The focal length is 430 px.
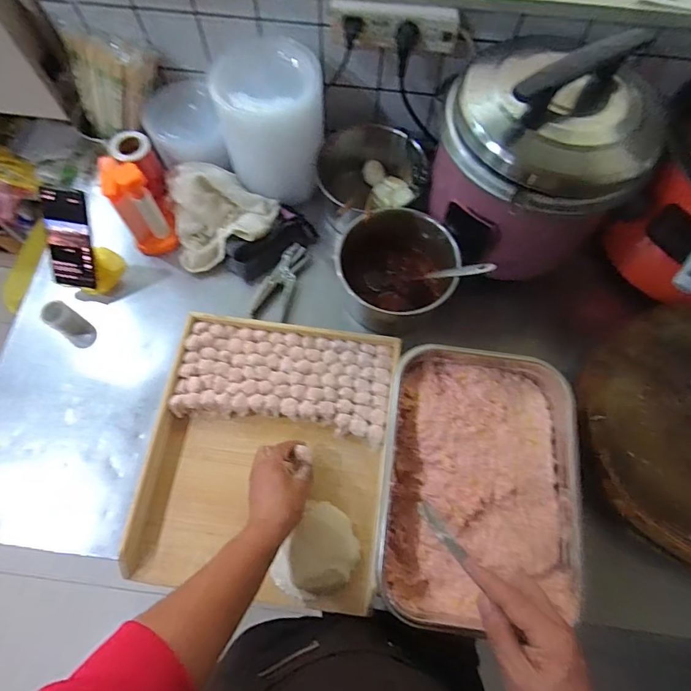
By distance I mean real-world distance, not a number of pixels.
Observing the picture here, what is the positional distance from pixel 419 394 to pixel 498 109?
40.1 cm

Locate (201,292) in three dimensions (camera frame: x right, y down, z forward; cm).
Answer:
(-26.2, -9.7, 78.3)

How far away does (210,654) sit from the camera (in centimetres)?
40.2

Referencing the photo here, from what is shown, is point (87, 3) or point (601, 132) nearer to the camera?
point (601, 132)

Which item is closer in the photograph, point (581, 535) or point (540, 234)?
point (581, 535)

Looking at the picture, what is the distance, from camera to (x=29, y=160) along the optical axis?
113.4 centimetres

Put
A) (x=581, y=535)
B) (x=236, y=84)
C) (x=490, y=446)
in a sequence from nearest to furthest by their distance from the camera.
(x=581, y=535) → (x=490, y=446) → (x=236, y=84)

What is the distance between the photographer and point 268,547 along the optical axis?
0.489 metres

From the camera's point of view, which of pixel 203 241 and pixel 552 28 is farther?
pixel 203 241

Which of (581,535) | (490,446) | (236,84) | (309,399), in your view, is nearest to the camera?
(581,535)

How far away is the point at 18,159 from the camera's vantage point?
1.121 metres

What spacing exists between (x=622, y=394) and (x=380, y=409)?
1.155 ft

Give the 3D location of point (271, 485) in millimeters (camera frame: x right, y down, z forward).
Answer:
(-93, 177, 542)

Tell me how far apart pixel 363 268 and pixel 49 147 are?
0.991 metres

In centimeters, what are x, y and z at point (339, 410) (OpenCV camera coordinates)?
(-1.0, 9.8, 65.4)

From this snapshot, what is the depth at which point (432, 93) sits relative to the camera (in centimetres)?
71.7

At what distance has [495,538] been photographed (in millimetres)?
550

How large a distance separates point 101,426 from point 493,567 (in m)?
0.605

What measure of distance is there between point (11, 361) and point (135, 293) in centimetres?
21.6

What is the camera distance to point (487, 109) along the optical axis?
57.7cm

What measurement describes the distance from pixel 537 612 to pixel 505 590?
0.098 feet

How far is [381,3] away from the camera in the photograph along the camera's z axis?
0.606 metres

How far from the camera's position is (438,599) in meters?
0.549
